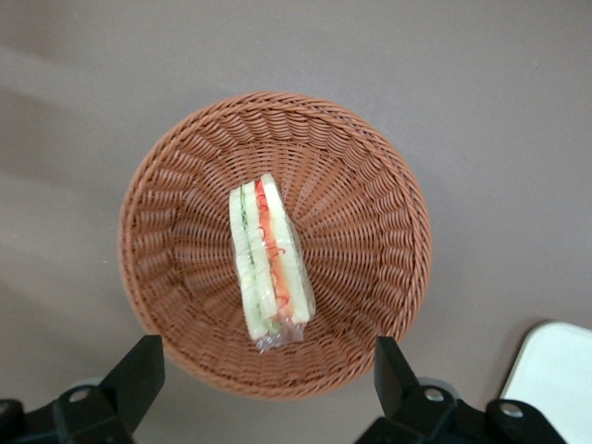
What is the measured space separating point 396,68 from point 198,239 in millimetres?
266

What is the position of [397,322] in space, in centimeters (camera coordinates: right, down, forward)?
(9.2, 8.9, 33.4)

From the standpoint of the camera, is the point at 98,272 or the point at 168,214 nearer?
the point at 168,214

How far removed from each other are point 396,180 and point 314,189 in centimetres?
8.3

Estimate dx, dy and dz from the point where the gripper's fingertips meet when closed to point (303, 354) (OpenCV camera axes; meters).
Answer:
(0.018, 0.082, 0.214)

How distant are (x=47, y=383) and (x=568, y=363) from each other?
596 millimetres

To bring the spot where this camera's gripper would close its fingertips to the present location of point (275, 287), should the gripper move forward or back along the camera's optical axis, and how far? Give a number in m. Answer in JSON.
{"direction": "forward", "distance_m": 0.114}

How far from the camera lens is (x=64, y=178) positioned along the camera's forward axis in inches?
15.10

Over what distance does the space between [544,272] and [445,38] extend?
0.874 feet

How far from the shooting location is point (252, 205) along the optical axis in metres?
0.32

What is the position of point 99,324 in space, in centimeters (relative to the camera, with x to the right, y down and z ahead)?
(-22.7, 11.1, 40.7)

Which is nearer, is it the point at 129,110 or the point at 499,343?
the point at 129,110

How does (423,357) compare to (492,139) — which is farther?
(423,357)

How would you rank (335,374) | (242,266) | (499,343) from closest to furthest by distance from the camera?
(242,266) → (335,374) → (499,343)

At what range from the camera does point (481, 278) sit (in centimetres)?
38.8

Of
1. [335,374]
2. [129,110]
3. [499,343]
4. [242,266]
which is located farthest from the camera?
[499,343]

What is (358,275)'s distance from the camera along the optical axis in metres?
0.38

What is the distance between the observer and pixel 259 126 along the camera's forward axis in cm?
33.6

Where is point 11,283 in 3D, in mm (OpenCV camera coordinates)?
(-324, 64, 403)

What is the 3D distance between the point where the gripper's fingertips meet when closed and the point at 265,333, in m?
0.11

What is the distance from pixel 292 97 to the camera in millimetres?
308

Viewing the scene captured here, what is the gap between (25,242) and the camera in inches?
15.56

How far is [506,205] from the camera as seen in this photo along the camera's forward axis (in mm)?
375

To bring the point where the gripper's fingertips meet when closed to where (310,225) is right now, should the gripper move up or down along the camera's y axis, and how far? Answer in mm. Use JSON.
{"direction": "up", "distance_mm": 54}

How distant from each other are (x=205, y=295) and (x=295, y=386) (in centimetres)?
13.2

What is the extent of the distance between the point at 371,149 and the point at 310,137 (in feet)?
0.22

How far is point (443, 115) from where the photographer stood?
1.192 ft
